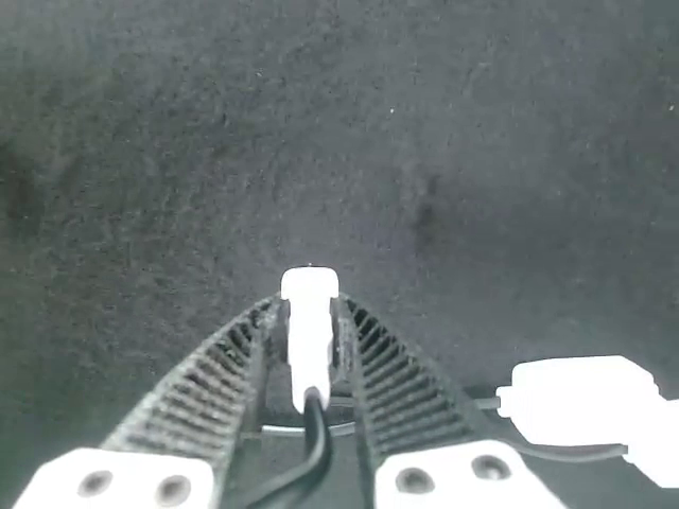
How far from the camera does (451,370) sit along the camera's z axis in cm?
19.6

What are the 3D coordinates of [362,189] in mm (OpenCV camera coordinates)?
(11, -22, 185)

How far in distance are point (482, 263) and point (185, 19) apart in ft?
0.47

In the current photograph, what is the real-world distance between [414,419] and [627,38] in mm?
171

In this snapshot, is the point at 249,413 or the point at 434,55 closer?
the point at 249,413

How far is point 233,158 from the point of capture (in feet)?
0.60

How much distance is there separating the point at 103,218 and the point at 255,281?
6.2 cm

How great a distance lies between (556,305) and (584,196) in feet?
0.14

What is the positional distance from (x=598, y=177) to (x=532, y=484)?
148mm

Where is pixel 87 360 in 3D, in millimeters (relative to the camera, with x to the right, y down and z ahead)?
(-98, 45, 193)

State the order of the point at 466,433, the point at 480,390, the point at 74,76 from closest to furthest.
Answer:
1. the point at 466,433
2. the point at 74,76
3. the point at 480,390

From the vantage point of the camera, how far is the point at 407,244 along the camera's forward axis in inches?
7.43

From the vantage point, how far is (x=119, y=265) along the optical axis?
0.19 meters

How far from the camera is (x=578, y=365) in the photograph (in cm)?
19.4

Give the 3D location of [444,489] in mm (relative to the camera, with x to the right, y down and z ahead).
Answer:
(17, 36, 73)

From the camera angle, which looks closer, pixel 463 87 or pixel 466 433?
pixel 466 433

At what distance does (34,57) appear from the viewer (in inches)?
6.92

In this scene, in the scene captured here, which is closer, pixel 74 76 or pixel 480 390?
pixel 74 76

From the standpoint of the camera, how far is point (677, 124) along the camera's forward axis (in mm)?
184

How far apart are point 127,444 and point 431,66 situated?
157 mm

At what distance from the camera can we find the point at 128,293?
18.9 centimetres

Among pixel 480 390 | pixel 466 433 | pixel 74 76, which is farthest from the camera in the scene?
pixel 480 390

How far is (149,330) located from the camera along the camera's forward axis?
0.629ft
